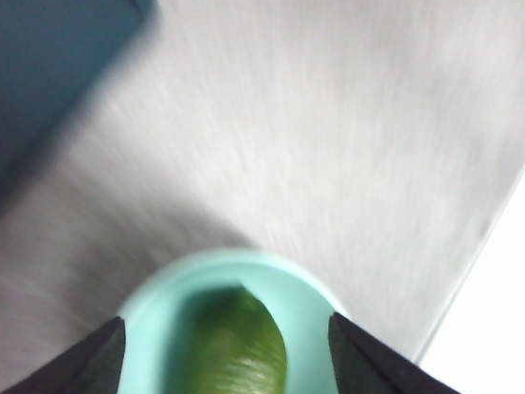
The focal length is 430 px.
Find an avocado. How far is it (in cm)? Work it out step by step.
Pixel: (231, 384)
Edge pixels: (178, 368), (286, 368)
Apparent size = 286 - 178 = 108 px
Actual size ~ 5.0 cm
Depth = focal length * actual size / apparent size = 430 * 5.0 / 108 = 19.9 cm
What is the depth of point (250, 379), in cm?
18.7
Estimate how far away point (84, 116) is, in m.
0.24
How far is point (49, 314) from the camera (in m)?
0.22
